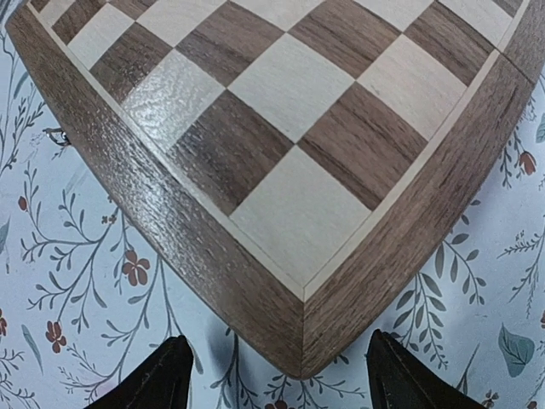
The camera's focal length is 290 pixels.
The camera is separated from the surface at column 138, row 112 by 93 millimetres.
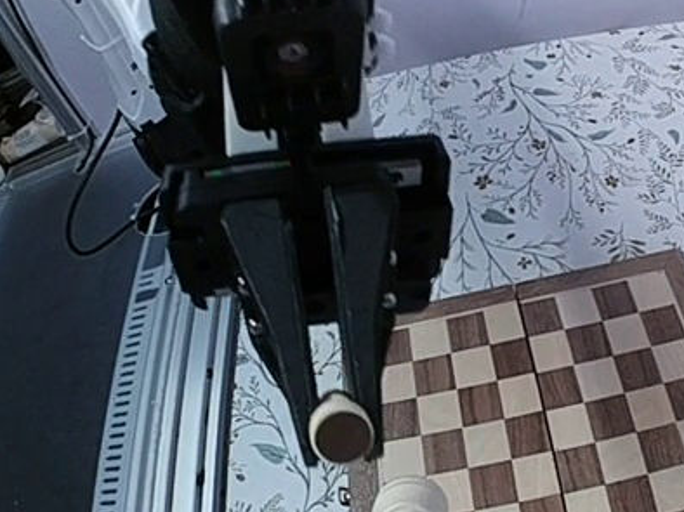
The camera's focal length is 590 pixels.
The camera is separated from the surface at column 58, row 346 by 612 millimetres.
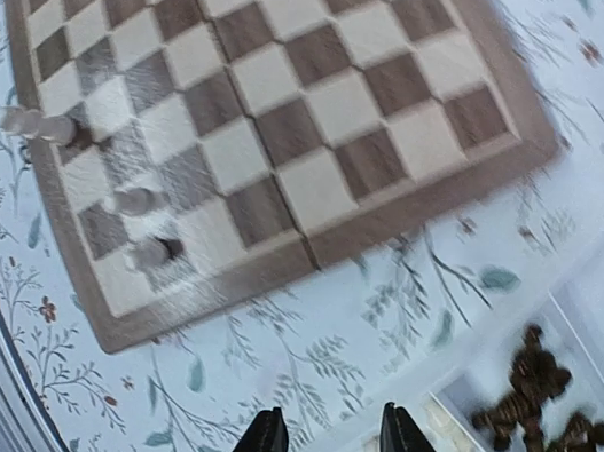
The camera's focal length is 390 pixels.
The camera is separated from the surface at column 373, row 187 by 183 millimetres.
